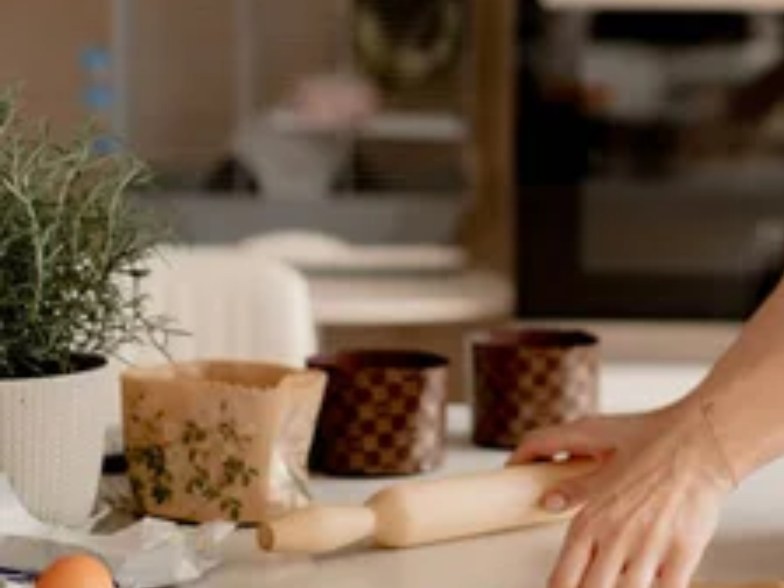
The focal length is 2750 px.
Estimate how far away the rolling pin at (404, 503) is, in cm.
168.7
